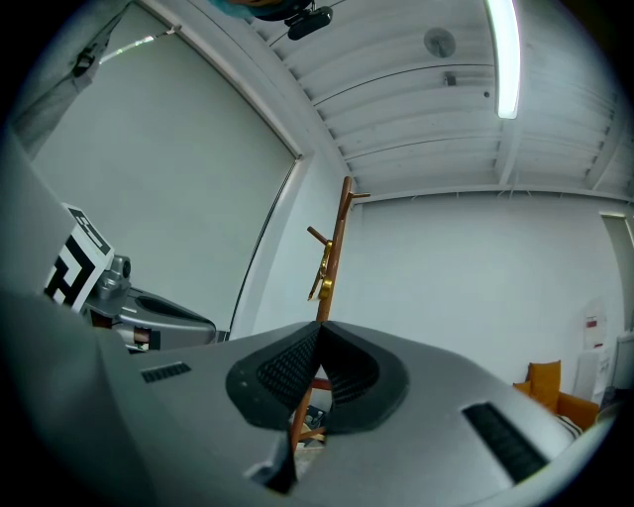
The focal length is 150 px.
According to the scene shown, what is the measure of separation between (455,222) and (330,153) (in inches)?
63.51

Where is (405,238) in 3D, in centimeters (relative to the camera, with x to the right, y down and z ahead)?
(99.8, -13.6, 160.3)

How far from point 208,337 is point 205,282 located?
0.831 m

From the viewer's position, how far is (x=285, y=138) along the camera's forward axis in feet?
4.172

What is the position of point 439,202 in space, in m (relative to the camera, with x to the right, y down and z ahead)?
(1.485, -0.589, 1.528)

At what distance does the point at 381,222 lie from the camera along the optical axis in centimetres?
186.9

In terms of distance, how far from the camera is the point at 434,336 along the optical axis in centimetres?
103.6

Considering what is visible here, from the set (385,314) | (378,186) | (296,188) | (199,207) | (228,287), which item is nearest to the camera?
(199,207)

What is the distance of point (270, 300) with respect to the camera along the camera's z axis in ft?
2.967

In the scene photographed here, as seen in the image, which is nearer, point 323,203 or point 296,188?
point 296,188

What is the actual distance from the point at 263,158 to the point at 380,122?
121.7cm

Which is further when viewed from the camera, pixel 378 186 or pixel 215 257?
pixel 378 186

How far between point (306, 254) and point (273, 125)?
127.6 centimetres

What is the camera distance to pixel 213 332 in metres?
0.165

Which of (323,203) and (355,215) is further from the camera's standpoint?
(355,215)

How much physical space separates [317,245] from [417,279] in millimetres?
1070

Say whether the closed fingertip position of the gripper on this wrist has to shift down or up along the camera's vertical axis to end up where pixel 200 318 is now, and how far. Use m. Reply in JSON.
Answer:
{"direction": "down", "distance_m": 0.038}

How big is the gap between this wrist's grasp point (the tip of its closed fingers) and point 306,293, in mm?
1149

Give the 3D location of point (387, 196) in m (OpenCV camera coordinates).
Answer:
(0.932, -0.731, 1.889)

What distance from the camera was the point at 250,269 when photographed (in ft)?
3.378

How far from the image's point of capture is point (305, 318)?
1.184 meters

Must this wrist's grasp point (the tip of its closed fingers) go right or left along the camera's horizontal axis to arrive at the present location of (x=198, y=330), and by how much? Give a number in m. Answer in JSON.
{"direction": "left", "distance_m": 0.148}

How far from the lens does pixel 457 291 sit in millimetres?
1085

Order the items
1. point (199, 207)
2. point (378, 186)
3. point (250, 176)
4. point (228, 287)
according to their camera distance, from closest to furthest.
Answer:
1. point (199, 207)
2. point (228, 287)
3. point (250, 176)
4. point (378, 186)

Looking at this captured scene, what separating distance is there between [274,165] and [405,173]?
1.574 metres

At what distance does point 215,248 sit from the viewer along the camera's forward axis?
2.760ft

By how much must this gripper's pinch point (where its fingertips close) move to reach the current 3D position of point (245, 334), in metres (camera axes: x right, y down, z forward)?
(-0.454, 0.469, 0.693)
